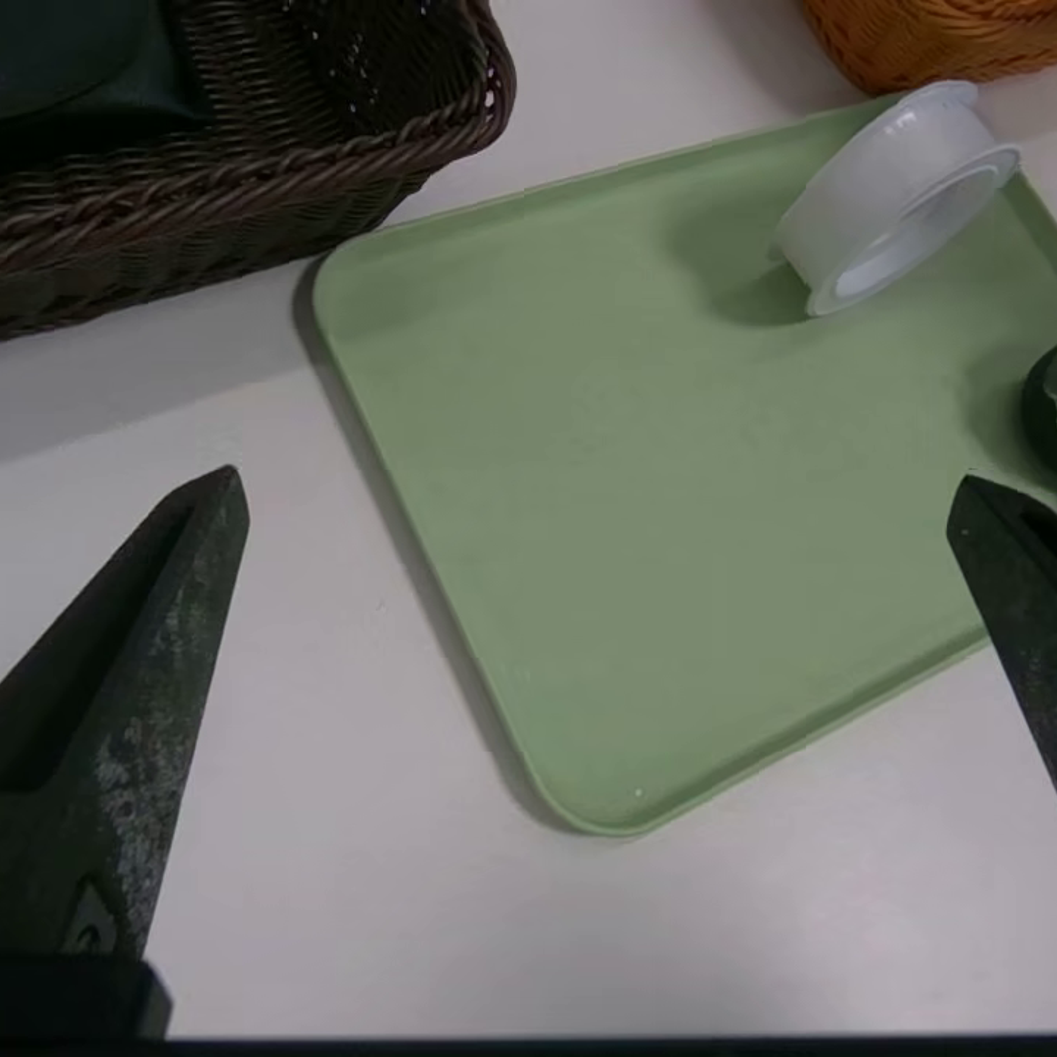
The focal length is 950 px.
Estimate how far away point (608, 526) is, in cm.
39.1
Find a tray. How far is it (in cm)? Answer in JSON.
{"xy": [677, 457], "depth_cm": 40.9}
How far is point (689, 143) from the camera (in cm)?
47.6
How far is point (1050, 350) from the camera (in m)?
0.44
